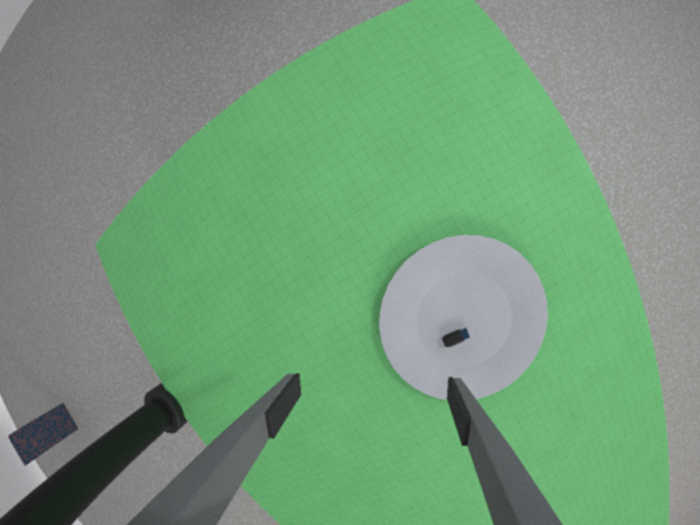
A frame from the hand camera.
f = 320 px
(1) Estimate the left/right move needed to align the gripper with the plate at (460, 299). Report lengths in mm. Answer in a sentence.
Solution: The lateral shift required before the jaws line up with the plate at (460, 299) is 93 millimeters to the right.
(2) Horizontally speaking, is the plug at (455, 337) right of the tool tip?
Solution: yes
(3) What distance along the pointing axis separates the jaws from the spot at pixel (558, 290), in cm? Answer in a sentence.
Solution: Measured along the approach axis, the fingertips are short of the spot at pixel (558, 290) by 26.6 centimeters.
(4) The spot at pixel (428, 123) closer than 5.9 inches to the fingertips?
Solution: no
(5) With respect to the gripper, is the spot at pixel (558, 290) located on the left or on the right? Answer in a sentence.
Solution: With respect to the fingers, the spot at pixel (558, 290) is located on the right.
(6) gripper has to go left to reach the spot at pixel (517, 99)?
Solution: no
